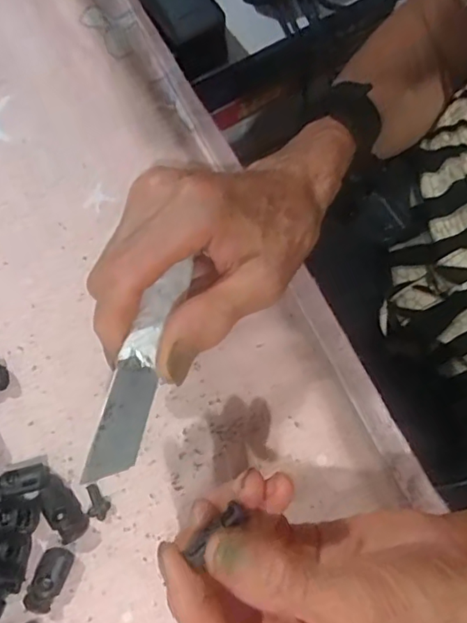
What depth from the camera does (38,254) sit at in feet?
0.965

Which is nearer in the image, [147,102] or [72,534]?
[72,534]

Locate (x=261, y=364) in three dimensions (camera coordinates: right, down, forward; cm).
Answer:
(1.4, 2.7, 27.5)

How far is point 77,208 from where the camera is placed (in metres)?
0.300

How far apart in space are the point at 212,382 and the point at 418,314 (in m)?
0.200

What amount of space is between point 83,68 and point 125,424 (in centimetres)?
21.5

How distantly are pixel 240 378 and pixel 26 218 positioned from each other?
0.471 feet

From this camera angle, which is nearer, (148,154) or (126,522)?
(126,522)

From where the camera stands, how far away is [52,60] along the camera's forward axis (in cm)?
32.2

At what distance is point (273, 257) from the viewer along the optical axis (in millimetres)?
239

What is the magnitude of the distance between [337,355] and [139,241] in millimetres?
133

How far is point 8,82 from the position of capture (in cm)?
32.0

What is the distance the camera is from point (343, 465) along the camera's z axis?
25.9 centimetres

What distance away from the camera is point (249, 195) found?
0.786 feet

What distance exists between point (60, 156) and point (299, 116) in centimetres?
34.6

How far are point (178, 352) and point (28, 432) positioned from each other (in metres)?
0.104

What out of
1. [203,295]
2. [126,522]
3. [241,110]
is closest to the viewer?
[203,295]

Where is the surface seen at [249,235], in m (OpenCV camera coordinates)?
(0.007, -0.032, 0.235)

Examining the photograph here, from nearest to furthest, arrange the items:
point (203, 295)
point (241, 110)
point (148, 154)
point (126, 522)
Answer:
1. point (203, 295)
2. point (126, 522)
3. point (148, 154)
4. point (241, 110)

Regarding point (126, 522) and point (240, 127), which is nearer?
point (126, 522)

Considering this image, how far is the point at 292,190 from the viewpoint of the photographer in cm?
25.5

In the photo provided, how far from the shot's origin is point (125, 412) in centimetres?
21.4

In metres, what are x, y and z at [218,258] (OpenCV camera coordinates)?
(-0.006, -0.022, 0.239)
